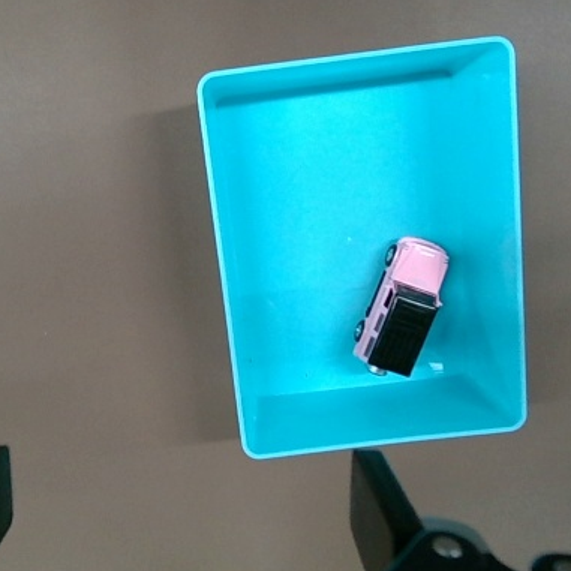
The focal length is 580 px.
The jeep width, in inches?
2.1 inches.
The jeep near (402, 303) is how far from the bin near (237, 325), in inches?
5.6 inches.
